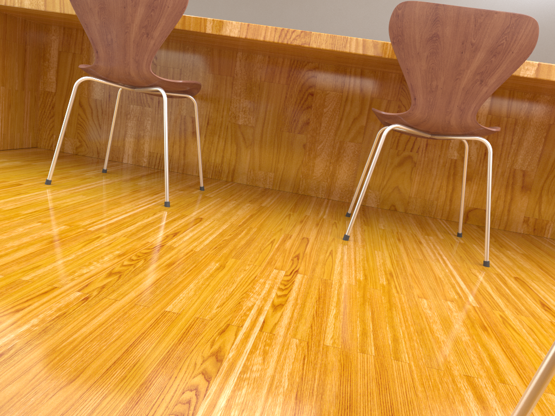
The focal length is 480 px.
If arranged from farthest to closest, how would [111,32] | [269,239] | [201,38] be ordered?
[201,38] > [111,32] > [269,239]

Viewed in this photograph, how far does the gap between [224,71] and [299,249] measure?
1.10 meters

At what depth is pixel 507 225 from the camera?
200 cm

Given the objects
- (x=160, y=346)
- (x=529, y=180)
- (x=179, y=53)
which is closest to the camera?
(x=160, y=346)

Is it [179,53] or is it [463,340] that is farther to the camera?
[179,53]

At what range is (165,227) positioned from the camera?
4.19 feet

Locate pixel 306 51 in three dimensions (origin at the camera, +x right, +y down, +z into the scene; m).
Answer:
(0.10, -0.55, 1.68)

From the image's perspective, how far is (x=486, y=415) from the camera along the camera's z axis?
63 centimetres

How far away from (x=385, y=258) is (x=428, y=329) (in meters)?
0.44

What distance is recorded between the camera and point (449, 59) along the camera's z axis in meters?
1.31

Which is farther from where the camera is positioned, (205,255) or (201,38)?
(201,38)

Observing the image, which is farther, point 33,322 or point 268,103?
point 268,103

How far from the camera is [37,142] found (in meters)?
2.26

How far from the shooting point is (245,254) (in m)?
1.15

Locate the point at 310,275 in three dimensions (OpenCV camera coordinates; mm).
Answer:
(73, 151, 1070)

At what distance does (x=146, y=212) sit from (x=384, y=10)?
129 cm

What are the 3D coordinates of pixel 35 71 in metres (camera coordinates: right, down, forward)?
(-1.09, -0.61, 2.16)

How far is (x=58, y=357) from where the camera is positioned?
2.01 ft

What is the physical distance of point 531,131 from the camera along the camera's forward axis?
1.92 meters

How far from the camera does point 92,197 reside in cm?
148

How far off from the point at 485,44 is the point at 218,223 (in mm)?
879

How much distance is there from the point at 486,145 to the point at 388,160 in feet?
2.22

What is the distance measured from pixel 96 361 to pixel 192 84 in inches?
45.0
